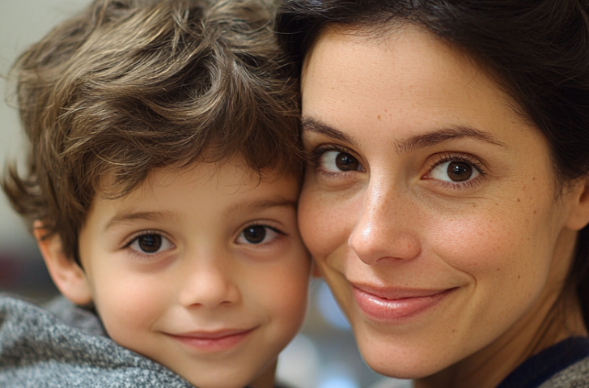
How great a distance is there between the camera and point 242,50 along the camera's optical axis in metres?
1.01

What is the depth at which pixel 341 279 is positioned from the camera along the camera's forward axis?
3.30 feet

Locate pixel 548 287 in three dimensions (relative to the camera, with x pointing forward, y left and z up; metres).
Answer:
(1.04, -0.30, -0.11)

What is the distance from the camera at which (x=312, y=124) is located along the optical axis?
3.11 feet

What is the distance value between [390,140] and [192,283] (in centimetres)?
27

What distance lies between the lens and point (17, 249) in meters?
4.23

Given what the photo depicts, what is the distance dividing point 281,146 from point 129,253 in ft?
0.68

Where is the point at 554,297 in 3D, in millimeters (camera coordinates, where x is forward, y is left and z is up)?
(1052, -314, -125)

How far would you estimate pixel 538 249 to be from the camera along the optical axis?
0.93 metres

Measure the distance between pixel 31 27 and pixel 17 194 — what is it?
11.0 feet

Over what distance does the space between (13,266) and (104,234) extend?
10.6 feet

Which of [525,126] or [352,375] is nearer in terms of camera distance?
[525,126]

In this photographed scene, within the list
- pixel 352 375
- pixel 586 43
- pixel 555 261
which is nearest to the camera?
pixel 586 43

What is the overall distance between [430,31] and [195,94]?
271 mm

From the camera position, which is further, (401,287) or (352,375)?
(352,375)

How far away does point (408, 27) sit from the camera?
869mm

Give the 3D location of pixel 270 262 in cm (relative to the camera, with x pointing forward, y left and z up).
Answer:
(102, 3, -8)

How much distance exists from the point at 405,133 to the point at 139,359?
1.22 ft

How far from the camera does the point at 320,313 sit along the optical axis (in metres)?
3.78

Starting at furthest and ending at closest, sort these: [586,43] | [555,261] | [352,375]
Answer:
[352,375] → [555,261] → [586,43]

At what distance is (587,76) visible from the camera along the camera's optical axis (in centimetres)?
89

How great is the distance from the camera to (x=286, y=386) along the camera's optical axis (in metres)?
1.19

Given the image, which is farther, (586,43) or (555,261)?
(555,261)
